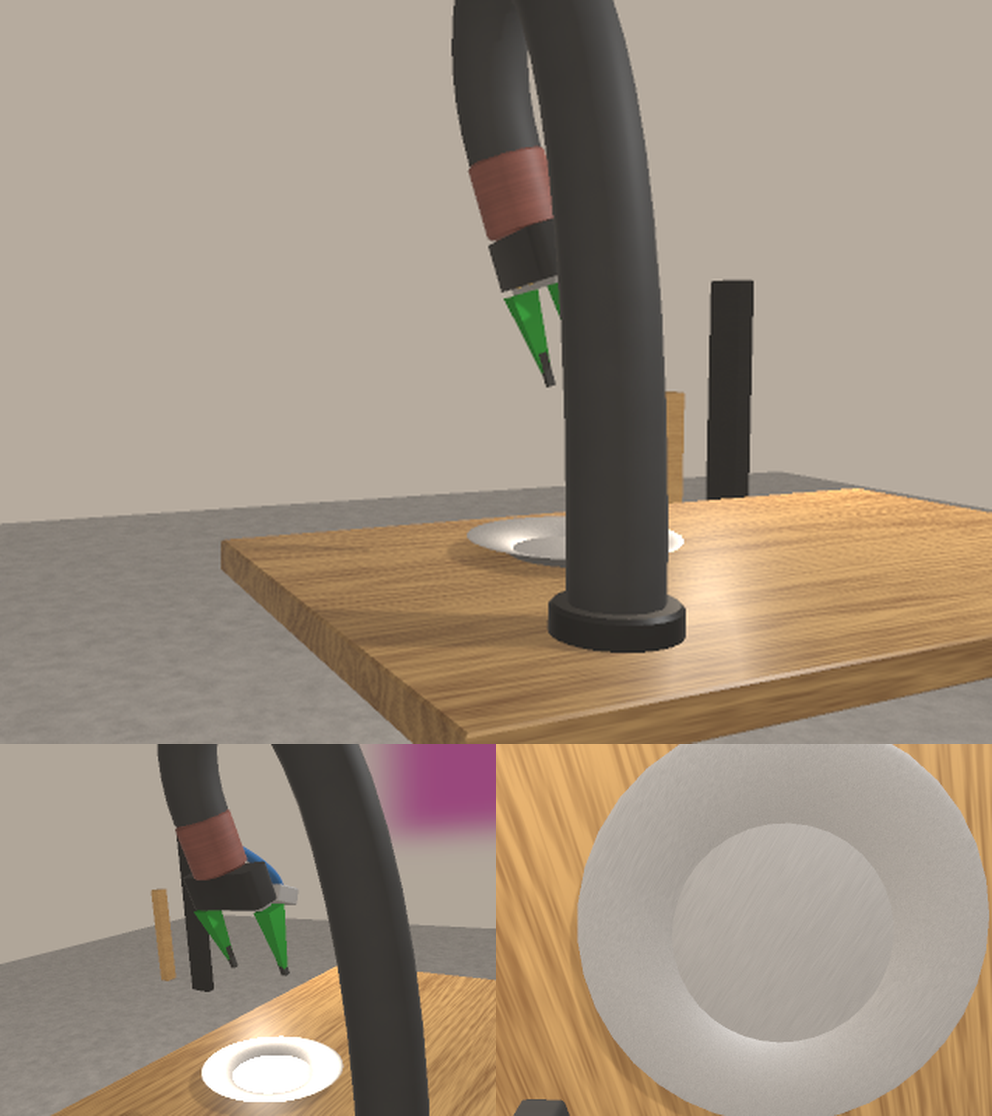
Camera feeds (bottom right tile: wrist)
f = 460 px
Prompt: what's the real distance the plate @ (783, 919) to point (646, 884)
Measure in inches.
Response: I get 2.6 inches.

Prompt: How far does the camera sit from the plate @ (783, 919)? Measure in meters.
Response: Estimated at 0.226 meters.

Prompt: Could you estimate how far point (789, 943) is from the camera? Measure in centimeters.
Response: Close to 22.8 centimeters.

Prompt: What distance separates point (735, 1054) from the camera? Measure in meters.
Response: It's about 0.235 meters away.

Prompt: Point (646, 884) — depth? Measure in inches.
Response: 8.5 inches from the camera.

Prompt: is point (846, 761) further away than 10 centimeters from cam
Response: yes

